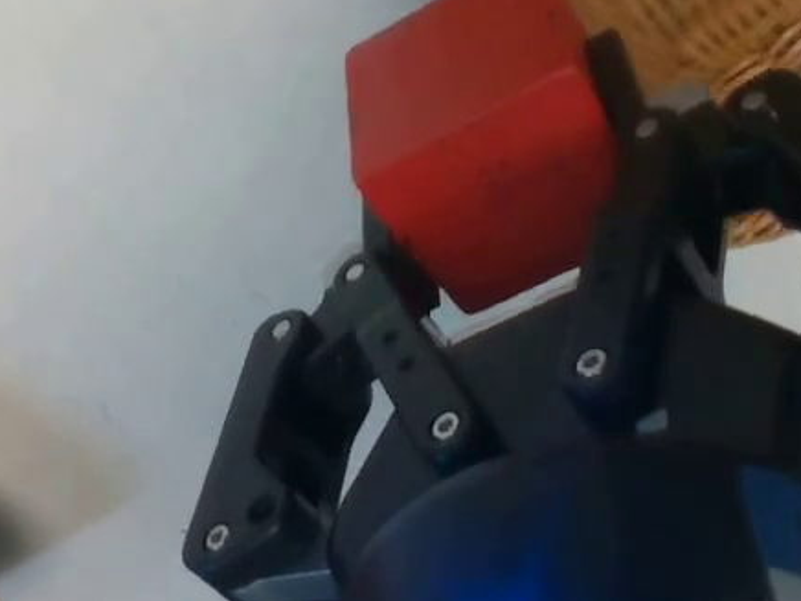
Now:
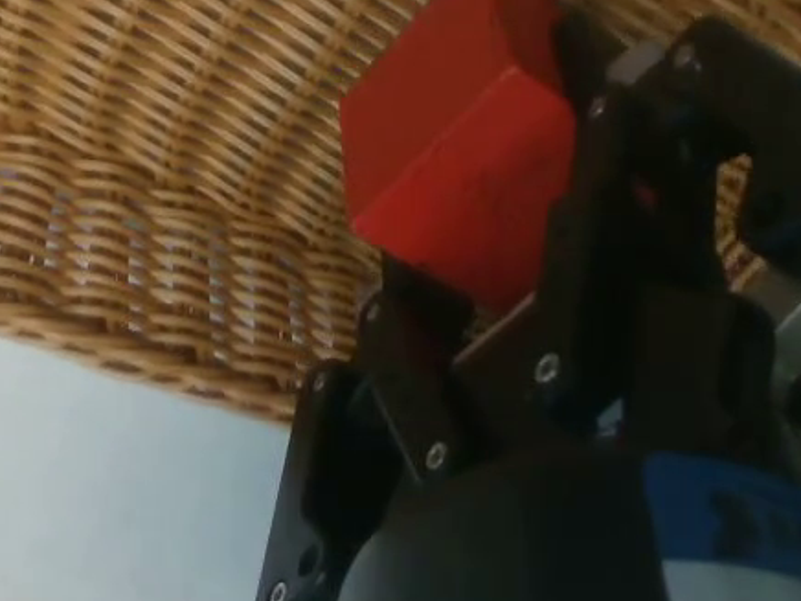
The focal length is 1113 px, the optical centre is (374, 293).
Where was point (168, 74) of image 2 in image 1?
out of view
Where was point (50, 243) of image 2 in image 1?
out of view
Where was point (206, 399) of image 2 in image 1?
out of view
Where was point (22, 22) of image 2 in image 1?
out of view
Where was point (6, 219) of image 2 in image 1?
out of view
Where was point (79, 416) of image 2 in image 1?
out of view
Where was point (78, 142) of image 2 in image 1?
out of view
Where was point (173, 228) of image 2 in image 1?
out of view
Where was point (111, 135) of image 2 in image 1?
out of view
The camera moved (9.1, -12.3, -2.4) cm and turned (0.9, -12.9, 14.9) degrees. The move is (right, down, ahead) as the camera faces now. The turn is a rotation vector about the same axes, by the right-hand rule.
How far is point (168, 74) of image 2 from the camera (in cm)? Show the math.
Same point in image 1: out of view, so can't triangulate
Estimated depth ≈ 30.1 cm
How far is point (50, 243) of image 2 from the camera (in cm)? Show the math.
Same point in image 1: out of view, so can't triangulate
Estimated depth ≈ 29.9 cm
